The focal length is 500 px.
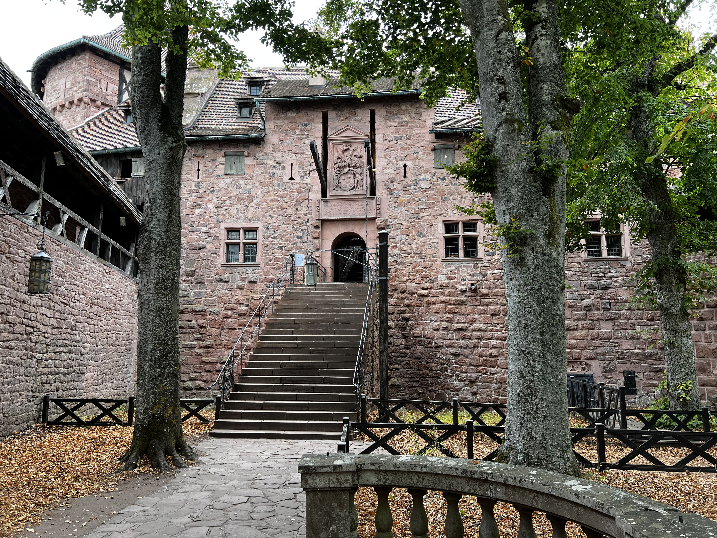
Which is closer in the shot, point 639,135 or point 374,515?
point 374,515

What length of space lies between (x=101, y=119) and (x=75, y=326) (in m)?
11.5

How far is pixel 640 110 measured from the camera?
10461mm

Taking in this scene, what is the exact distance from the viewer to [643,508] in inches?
79.3

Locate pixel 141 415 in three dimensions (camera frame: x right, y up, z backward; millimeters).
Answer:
(-2881, -1949, -6637)

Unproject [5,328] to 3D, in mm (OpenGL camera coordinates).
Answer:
(-6078, -1030, -8617)

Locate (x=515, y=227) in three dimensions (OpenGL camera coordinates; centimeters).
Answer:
(147, 38, -467)

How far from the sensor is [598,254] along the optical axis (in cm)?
1484

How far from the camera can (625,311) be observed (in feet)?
47.0

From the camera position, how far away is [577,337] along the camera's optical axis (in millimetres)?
14430

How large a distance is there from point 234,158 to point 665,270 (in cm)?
1239

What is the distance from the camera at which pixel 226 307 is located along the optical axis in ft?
50.9

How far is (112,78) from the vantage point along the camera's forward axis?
848 inches

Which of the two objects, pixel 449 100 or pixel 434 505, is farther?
pixel 449 100

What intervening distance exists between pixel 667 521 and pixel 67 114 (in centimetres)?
2432

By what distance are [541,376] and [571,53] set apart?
585cm

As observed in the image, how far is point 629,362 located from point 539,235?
11.5 meters

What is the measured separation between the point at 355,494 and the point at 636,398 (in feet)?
37.8

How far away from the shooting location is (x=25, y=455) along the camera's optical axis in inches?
290

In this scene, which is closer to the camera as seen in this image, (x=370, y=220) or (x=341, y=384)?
(x=341, y=384)

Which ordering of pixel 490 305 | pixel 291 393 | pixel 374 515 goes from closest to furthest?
1. pixel 374 515
2. pixel 291 393
3. pixel 490 305

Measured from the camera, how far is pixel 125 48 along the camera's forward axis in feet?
25.0

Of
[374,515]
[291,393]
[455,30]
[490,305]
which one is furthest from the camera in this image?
[490,305]
